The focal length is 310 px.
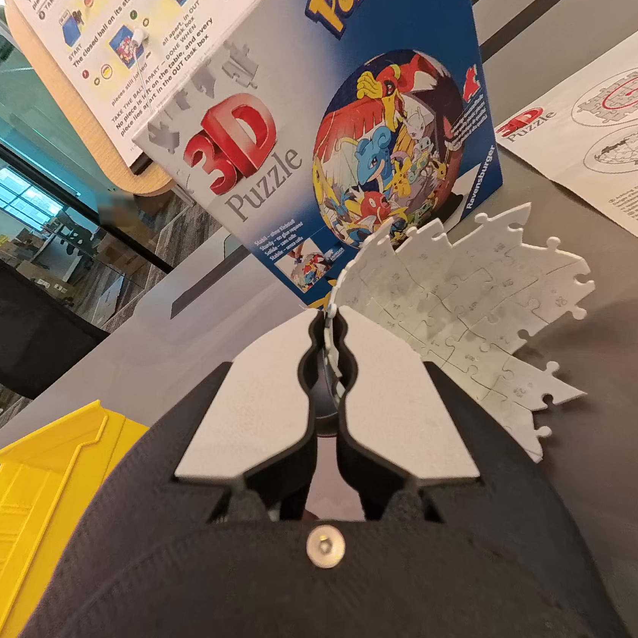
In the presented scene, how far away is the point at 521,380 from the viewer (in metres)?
0.165

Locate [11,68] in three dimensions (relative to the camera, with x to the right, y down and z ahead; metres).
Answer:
(-3.777, -3.061, 4.082)

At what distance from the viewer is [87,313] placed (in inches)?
165.88

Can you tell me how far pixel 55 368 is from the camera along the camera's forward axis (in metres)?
1.032

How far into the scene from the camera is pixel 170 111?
0.522 ft

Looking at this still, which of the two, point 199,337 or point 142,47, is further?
point 199,337

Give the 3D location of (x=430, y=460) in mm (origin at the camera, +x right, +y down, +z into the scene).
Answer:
(24, 31, 64)

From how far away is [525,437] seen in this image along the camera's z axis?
149 mm

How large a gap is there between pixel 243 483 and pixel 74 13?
0.409m

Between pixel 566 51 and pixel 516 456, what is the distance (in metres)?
0.429

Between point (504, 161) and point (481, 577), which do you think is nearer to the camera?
point (481, 577)

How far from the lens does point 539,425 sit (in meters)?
0.154

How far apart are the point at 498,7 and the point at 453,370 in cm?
55.4

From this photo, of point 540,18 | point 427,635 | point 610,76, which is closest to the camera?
point 427,635

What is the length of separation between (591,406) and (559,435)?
2.1cm

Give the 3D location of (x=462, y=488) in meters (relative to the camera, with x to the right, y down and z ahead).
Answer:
(0.029, 0.034, 0.058)

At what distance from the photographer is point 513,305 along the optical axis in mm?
169

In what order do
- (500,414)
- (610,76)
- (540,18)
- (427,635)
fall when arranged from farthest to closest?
(540,18) → (610,76) → (500,414) → (427,635)

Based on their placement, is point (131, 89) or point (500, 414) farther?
point (131, 89)

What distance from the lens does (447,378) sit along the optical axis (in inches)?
3.37

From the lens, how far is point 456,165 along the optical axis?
0.235 meters

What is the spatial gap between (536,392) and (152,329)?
0.572m

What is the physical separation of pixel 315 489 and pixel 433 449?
17.0 cm
